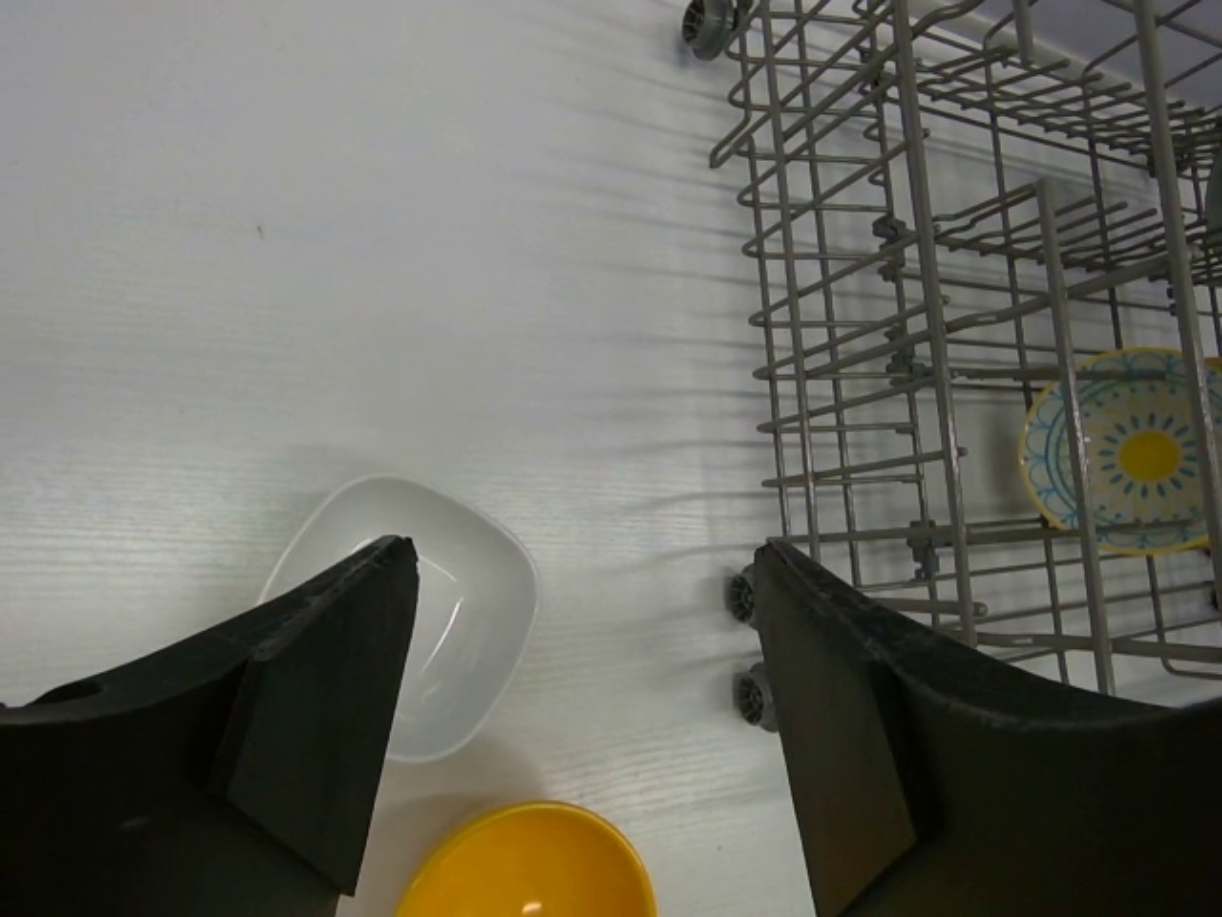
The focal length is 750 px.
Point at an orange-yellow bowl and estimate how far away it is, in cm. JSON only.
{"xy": [531, 858], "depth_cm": 31.7}
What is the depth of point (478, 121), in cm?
38.5
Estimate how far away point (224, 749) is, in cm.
7.7
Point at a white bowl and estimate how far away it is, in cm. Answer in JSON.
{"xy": [478, 606], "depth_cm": 33.9}
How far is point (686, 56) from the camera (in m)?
0.448
